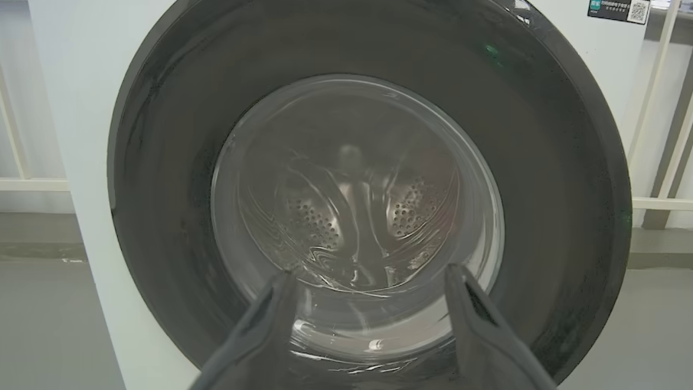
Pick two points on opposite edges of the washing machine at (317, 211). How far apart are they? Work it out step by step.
Real span: about 49.0 cm
Opposite edges: (76, 211), (631, 211)
Span in the image = 631 - 76 = 555 px
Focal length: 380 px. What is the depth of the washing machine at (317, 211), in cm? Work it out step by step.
Depth = focal length * real span / span in the image = 380 * 49.0 / 555 = 33.5 cm
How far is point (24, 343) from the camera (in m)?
0.784
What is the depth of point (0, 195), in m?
1.121
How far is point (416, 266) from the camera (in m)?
0.434
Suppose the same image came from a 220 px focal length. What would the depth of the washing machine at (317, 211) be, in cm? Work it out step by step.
Depth = focal length * real span / span in the image = 220 * 49.0 / 555 = 19.4 cm
